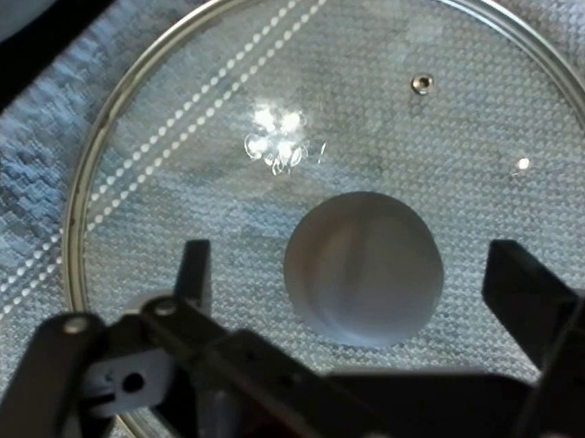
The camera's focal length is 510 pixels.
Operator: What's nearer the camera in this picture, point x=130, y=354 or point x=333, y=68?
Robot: Point x=130, y=354 is closer to the camera.
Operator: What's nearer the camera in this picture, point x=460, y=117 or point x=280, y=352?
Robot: Point x=280, y=352 is closer to the camera.
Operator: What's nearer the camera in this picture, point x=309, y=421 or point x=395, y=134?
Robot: Point x=309, y=421 is closer to the camera.
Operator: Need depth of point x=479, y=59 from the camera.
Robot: Around 245 millimeters.
